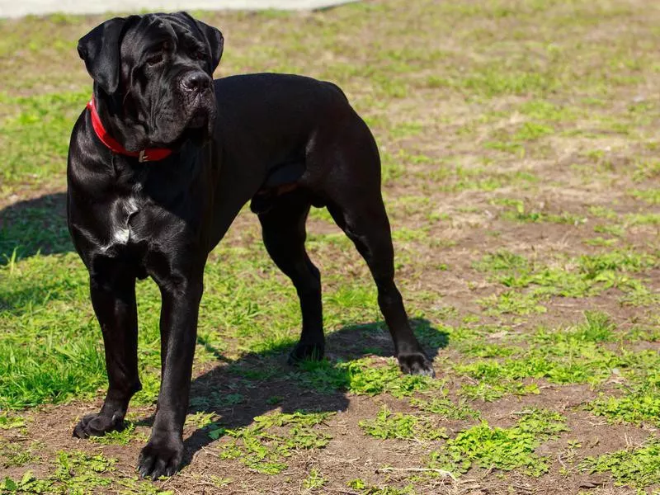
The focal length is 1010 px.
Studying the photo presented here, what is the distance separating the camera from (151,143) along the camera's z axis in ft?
12.4

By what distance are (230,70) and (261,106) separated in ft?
23.9

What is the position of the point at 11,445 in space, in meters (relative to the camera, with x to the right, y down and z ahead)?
(-1.34, 0.83, 4.23)

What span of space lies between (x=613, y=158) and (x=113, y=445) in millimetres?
6025

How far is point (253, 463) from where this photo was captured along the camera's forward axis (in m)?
4.14

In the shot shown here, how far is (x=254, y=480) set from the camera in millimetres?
4008

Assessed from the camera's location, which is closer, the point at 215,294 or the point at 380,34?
the point at 215,294

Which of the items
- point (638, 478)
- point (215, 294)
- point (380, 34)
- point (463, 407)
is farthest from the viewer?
point (380, 34)

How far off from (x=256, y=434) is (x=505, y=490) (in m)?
1.11

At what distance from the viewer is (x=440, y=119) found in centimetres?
1034

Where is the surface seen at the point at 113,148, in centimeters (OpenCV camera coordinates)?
(-83, -38, 384)

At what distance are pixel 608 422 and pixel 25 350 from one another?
2.84m

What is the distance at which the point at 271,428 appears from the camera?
4.46 meters

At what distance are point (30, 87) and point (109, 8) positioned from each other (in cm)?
371

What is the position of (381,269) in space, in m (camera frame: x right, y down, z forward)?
(0.26, 0.11, 5.06)

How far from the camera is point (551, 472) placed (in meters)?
4.05

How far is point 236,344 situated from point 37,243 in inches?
83.6

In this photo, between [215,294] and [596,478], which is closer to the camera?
[596,478]

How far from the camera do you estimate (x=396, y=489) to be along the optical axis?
3.95 m

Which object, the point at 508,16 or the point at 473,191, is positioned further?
the point at 508,16

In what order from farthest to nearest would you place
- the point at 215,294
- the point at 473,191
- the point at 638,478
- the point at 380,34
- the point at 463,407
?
the point at 380,34 > the point at 473,191 > the point at 215,294 > the point at 463,407 > the point at 638,478

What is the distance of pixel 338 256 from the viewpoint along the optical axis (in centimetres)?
680

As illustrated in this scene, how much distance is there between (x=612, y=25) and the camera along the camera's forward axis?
49.4ft
